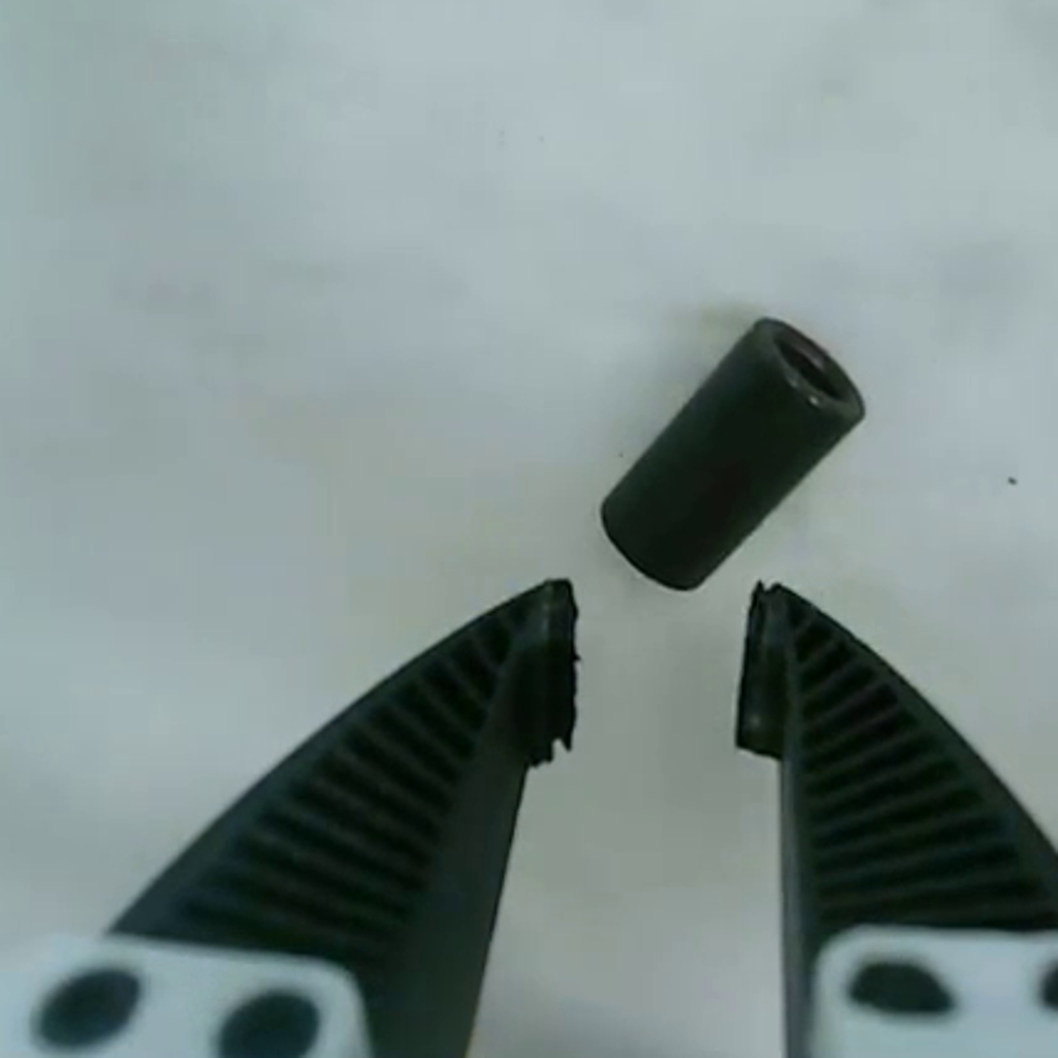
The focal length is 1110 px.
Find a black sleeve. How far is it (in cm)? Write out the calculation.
Position in the image: (727, 461)
Opposite edges: (625, 558), (827, 352)
Apparent size = sqrt((827 - 625)^2 + (558 - 352)^2) = 289 px
True size: about 4.2 cm
Distance = focal length * true size / apparent size = 1110 * 4.2 / 289 = 16.1 cm
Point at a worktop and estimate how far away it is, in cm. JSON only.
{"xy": [132, 201], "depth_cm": 17.2}
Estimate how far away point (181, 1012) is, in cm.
7.4
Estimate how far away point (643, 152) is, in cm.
14.6
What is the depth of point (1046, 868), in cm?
9.0
